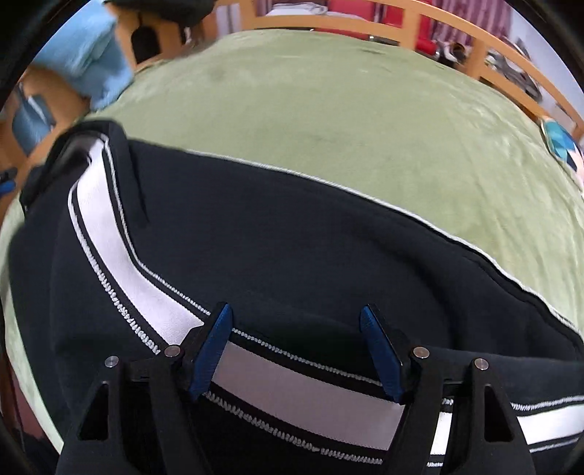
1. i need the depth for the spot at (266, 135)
203 mm
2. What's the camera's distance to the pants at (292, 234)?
134 mm
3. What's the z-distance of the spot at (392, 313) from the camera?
114 mm
